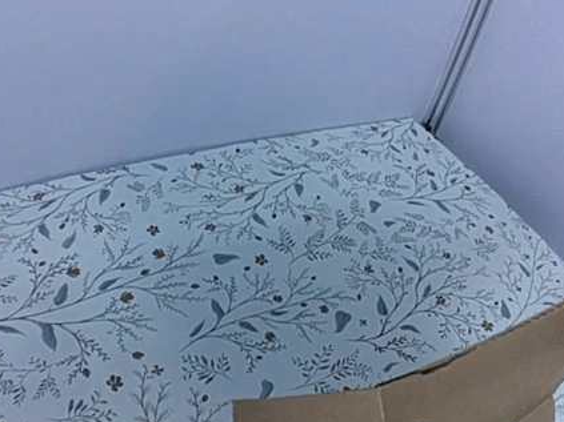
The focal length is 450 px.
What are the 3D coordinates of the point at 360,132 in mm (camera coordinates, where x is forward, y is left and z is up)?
(840, -148, 148)

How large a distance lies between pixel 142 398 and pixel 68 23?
425 mm

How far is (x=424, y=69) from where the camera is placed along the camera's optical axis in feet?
2.782

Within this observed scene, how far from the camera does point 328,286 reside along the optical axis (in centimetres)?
55.5

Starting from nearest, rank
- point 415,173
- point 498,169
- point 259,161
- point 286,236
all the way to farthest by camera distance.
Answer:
1. point 286,236
2. point 259,161
3. point 415,173
4. point 498,169

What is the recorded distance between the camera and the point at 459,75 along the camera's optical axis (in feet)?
2.864

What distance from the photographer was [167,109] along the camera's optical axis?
0.625 m

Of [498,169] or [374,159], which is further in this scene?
[498,169]

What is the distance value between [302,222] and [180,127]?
0.755ft

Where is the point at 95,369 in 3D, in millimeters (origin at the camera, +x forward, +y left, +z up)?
(413, 188, -159)

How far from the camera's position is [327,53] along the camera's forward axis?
2.303ft

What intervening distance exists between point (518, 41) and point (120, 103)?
703 millimetres

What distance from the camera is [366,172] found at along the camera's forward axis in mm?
748

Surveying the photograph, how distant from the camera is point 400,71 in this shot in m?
0.817

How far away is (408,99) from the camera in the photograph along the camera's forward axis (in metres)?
0.889

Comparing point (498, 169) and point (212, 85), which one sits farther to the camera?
point (498, 169)

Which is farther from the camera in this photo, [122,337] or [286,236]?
[286,236]

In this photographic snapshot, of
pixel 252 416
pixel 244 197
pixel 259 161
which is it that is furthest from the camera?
pixel 259 161

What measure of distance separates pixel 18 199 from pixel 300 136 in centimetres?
47.4

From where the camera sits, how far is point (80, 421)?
0.370 meters

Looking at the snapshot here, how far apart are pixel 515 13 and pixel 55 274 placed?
86.9cm

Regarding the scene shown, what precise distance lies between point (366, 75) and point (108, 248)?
52.6cm

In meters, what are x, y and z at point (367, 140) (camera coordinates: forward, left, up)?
(0.824, -0.158, 0.131)
